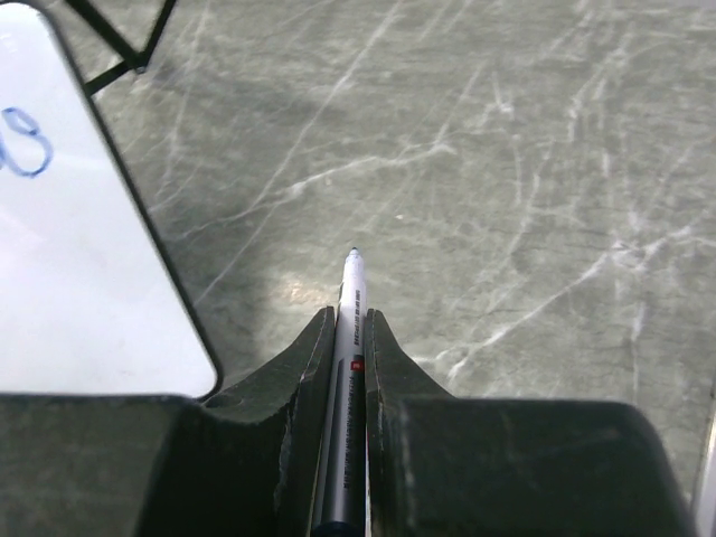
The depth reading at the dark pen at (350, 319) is 14.0 cm.
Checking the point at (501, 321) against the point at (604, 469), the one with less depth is the point at (604, 469).
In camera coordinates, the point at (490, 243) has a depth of 37.3 cm.
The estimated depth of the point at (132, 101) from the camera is 47.5 cm.
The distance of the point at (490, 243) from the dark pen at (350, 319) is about 26.0 cm.
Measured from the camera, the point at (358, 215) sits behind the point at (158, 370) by 6.0 cm.
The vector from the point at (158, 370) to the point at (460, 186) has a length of 29.2 cm.
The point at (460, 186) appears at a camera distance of 39.0 cm.
